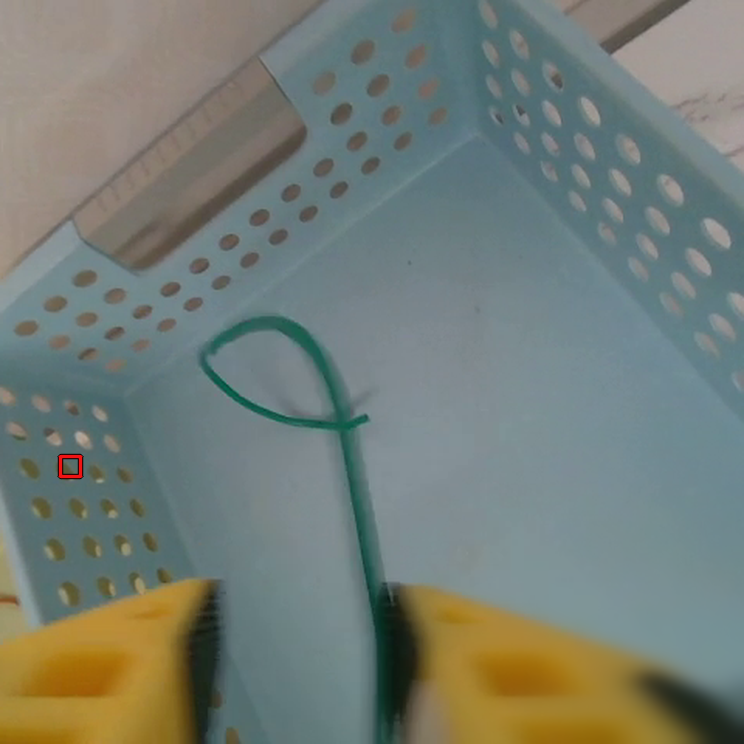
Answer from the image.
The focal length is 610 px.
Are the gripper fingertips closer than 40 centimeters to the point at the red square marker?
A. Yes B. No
A. Yes
